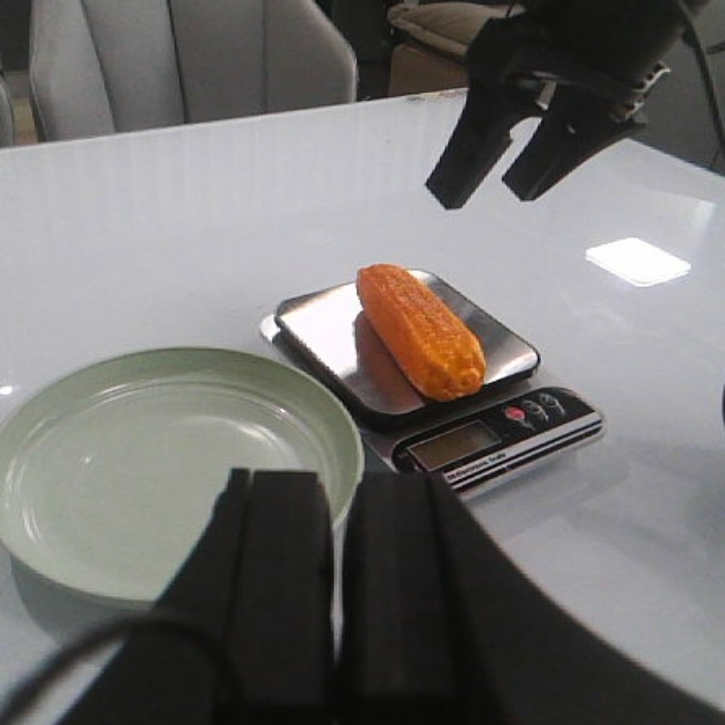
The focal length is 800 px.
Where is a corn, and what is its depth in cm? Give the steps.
Location: (427, 338)
Edge pixels: (389, 349), (449, 309)
Span in pixels = sqrt((449 - 389)^2 + (349 - 309)^2) = 72 px
True span: about 4.5 cm
Depth = focal length * true span / span in pixels = 800 * 4.5 / 72 = 50.0 cm
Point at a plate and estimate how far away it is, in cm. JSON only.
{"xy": [108, 468], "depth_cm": 44.9}
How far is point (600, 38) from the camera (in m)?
0.366
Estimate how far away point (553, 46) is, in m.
0.370
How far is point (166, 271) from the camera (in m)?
0.663
